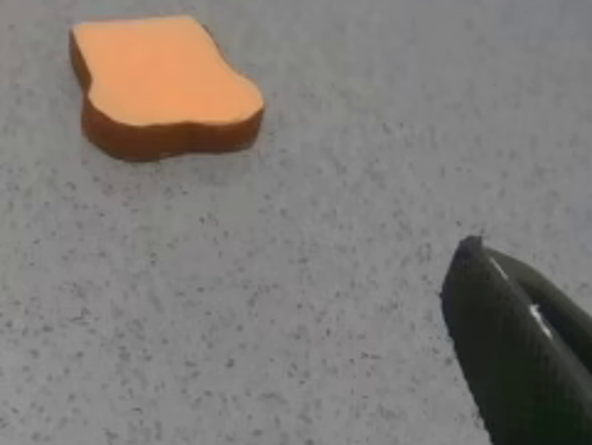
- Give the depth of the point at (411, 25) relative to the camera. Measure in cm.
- 59.0 cm
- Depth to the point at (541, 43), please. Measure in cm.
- 60.3 cm
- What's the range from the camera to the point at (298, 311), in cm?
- 35.7 cm
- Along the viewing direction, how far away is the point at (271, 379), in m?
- 0.325 m
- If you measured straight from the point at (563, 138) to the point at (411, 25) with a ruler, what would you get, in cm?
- 13.8 cm
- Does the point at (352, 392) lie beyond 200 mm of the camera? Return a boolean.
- true
